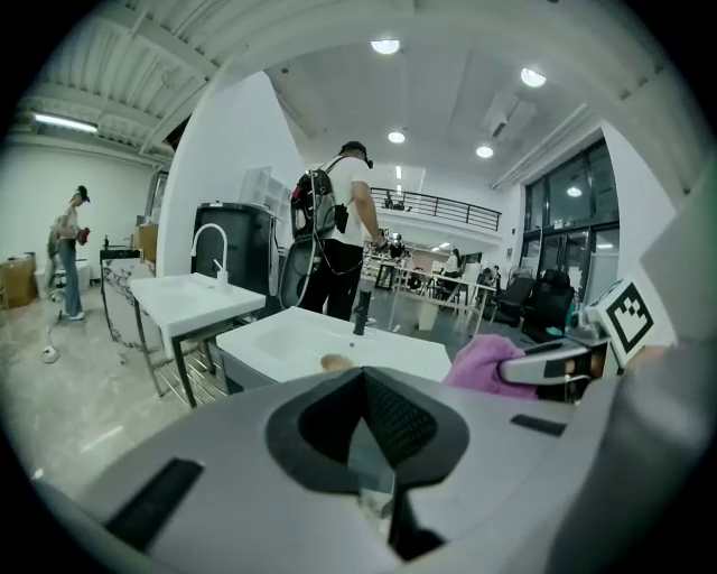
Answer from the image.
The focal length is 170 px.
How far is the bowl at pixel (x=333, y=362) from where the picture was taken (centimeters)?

around 44.7 cm

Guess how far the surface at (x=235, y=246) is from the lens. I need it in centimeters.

around 97.0 cm

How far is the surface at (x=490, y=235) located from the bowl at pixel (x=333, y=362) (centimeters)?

around 620.8 cm

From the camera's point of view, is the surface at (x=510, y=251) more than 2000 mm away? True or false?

true

